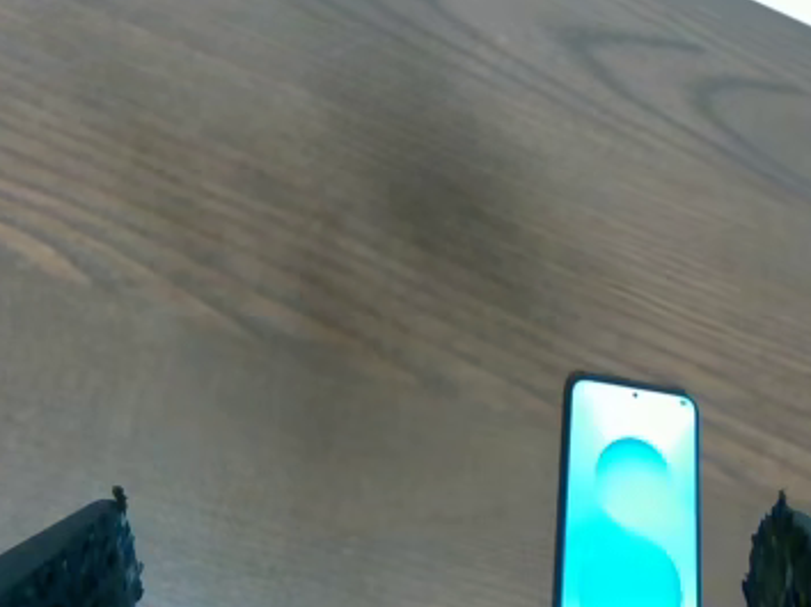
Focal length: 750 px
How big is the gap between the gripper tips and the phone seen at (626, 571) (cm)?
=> 30
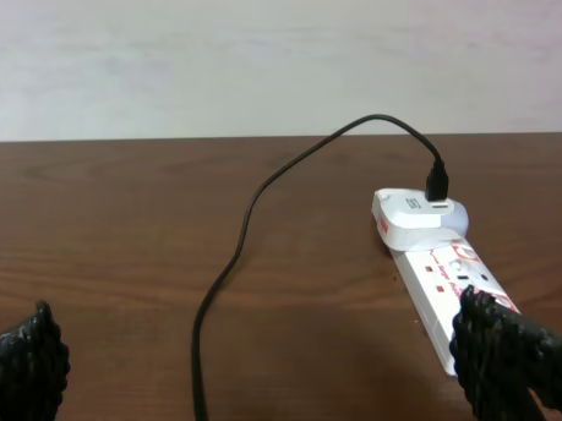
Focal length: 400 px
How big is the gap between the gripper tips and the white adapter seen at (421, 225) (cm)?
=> 27
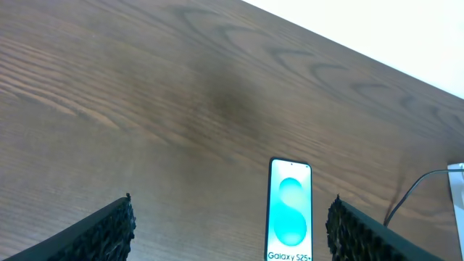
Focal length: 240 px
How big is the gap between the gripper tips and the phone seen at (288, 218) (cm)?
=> 30
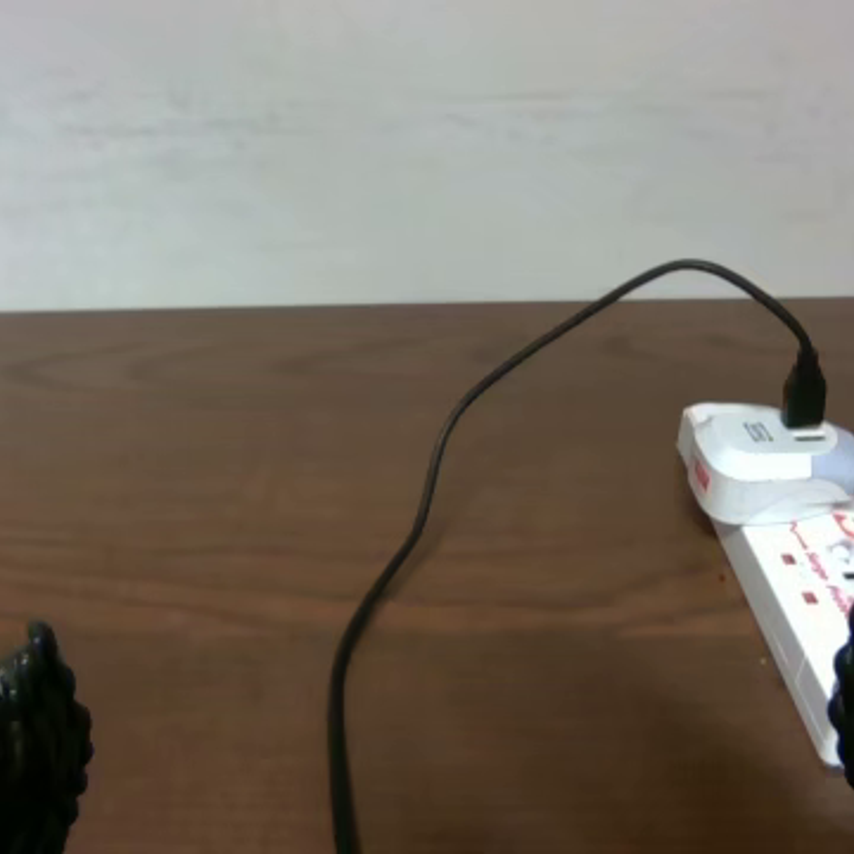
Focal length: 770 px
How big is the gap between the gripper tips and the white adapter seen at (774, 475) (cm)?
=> 27
